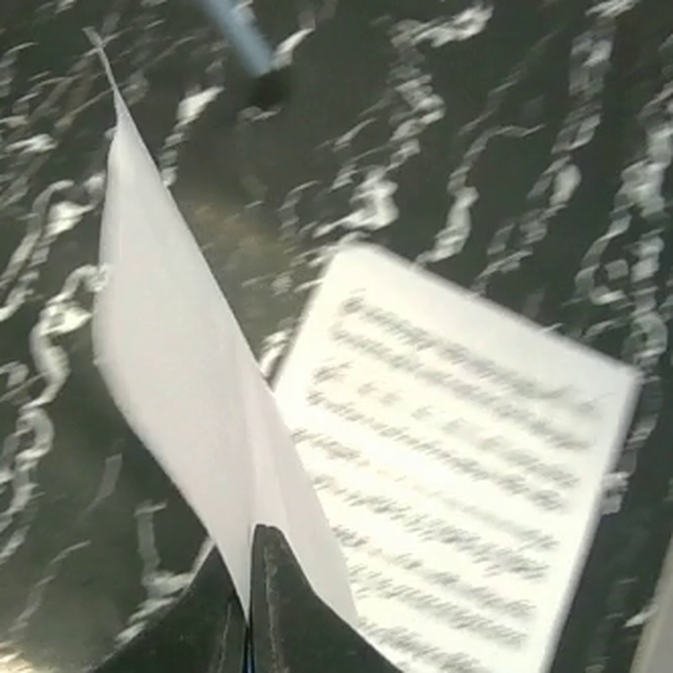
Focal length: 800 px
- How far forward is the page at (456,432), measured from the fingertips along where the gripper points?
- Around 23.6 cm.
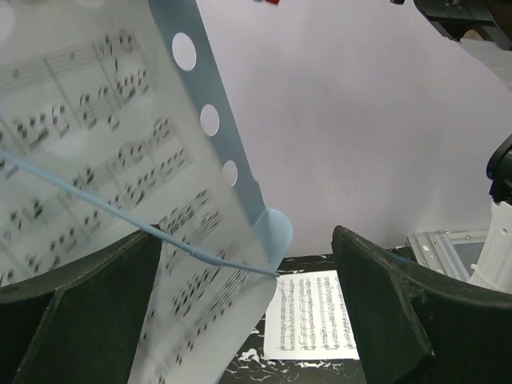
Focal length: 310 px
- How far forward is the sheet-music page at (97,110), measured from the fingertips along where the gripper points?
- Around 3.2 cm.
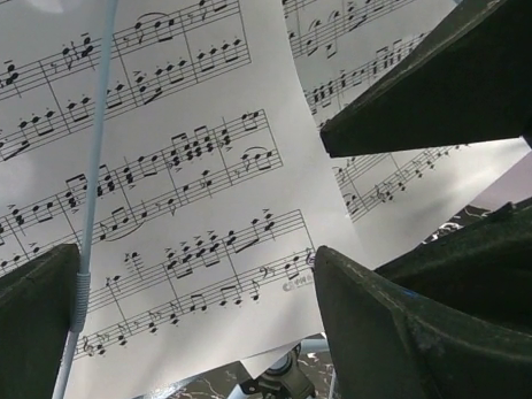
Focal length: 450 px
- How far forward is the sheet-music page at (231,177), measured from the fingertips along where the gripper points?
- Around 2.7 cm.
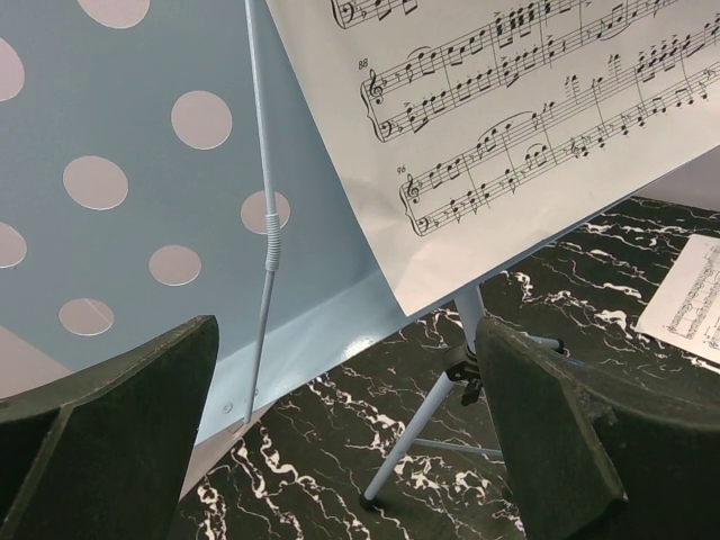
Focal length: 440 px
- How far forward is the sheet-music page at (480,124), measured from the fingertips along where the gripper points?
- Around 7.5 cm.
